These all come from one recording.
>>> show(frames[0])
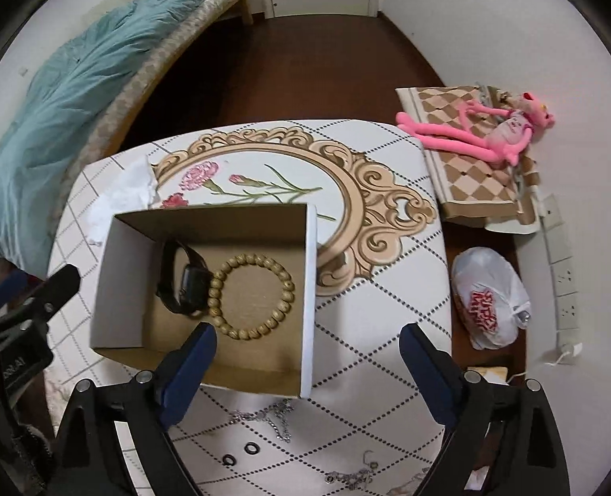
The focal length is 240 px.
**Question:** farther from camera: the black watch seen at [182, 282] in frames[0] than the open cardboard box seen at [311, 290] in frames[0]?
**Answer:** yes

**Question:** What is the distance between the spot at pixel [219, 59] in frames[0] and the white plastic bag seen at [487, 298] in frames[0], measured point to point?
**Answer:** 172 centimetres

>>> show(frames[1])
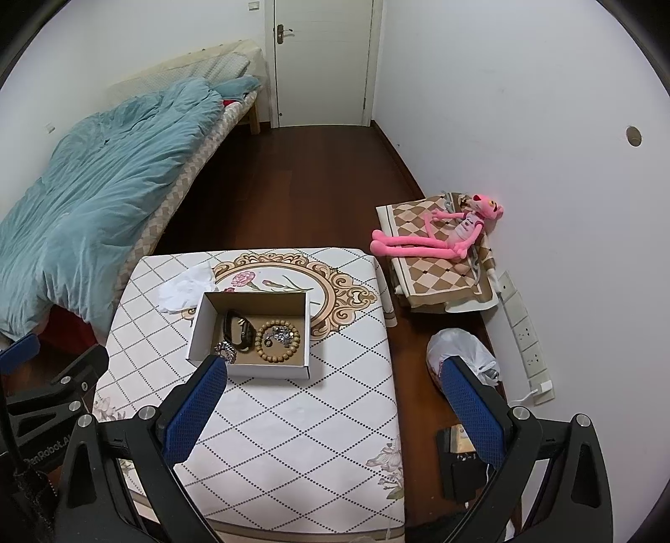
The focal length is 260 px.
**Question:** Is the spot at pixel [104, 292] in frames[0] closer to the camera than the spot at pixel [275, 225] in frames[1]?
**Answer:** yes

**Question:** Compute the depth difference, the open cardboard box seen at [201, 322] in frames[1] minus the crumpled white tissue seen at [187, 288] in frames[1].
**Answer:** -9 centimetres

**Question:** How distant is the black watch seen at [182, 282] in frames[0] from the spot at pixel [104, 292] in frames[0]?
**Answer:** 8 centimetres

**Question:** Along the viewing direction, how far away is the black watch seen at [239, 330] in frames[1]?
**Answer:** 42 centimetres

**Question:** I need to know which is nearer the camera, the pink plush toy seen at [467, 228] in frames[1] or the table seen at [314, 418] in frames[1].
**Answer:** the table

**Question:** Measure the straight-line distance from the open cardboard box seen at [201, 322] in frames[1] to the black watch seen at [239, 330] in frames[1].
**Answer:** 7 centimetres

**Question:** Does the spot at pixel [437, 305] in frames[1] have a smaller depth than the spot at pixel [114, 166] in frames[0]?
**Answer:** no

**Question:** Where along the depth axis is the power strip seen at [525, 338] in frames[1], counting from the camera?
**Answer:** 61 centimetres

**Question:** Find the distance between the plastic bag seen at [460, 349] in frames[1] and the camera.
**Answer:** 73 centimetres

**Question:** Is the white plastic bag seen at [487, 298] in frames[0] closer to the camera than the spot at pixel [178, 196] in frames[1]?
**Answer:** yes

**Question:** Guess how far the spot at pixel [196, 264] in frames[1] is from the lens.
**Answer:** 49 centimetres

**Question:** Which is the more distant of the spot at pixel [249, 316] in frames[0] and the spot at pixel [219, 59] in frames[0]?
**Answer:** the spot at pixel [219, 59] in frames[0]

